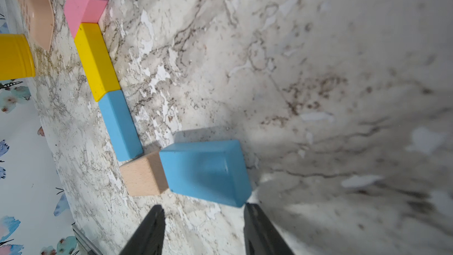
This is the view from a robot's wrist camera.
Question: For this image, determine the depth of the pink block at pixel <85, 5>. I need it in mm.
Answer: 146 mm

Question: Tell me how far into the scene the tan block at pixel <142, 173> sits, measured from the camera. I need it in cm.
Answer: 14.9 cm

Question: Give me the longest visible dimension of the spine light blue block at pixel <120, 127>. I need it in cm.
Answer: 5.7 cm

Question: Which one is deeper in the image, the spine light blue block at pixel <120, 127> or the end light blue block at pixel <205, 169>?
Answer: The spine light blue block

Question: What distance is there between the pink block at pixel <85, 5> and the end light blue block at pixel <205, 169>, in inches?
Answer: 5.9 in

